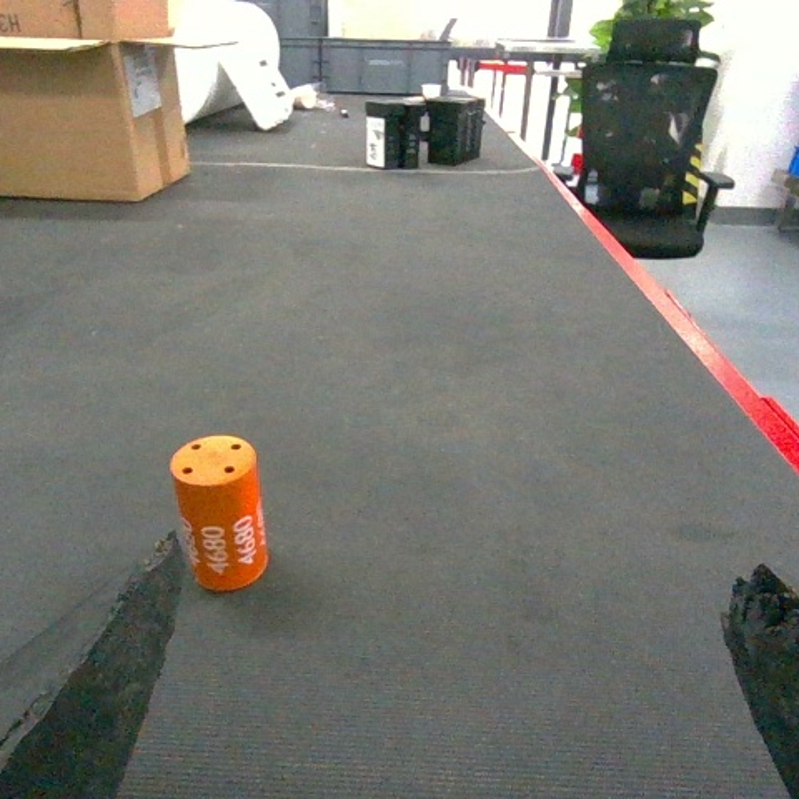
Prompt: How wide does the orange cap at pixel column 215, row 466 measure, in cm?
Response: About 4.1cm.

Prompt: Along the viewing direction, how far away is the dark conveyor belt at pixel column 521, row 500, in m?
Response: About 0.468m.

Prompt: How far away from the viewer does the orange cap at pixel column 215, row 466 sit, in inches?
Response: About 14.1in.

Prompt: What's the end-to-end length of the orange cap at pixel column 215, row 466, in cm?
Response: About 9.0cm.

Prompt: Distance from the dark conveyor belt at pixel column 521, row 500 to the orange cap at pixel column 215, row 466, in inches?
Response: About 8.6in.

